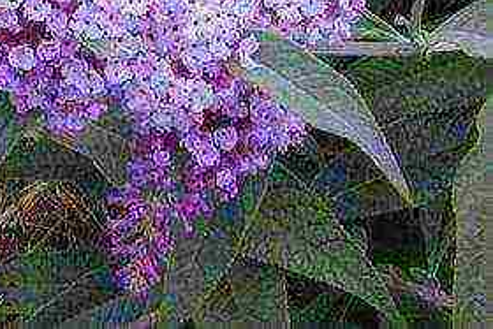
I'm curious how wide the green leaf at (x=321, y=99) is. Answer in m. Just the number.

0.015

